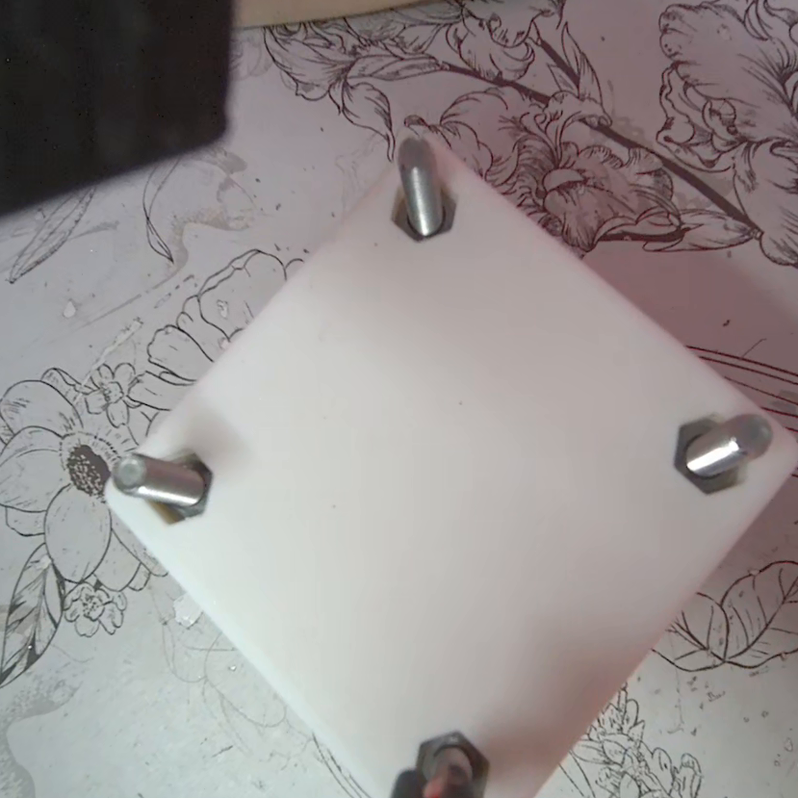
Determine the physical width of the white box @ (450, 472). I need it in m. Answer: It measures about 0.106 m.
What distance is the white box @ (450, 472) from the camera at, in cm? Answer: About 13.6 cm.
